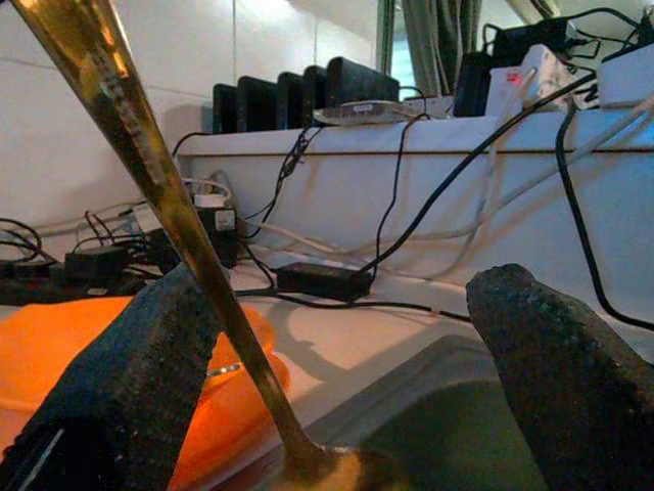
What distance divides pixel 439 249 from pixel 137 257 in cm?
46.2

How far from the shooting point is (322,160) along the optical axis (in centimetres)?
60.8

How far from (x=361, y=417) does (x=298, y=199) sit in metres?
0.405

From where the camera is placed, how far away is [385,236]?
542 millimetres

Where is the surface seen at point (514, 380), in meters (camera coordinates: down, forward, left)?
(0.028, 0.083, -0.038)

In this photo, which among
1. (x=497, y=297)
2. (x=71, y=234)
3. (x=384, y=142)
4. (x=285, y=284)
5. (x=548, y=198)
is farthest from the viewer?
(x=71, y=234)

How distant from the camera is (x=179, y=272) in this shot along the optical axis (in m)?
0.082

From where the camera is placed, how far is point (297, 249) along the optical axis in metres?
0.662

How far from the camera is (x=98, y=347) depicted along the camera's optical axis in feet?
0.215

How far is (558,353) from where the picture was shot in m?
0.071

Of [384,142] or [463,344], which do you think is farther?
[384,142]

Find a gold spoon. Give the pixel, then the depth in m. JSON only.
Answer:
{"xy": [173, 194], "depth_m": 0.061}

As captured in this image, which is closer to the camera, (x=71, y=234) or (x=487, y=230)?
(x=487, y=230)

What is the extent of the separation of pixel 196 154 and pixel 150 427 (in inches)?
32.06

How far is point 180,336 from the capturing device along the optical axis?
74mm

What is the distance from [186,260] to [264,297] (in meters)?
0.508

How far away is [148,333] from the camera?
0.067 metres

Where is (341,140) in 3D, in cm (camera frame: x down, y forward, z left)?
(-14.2, 56.5, -2.1)
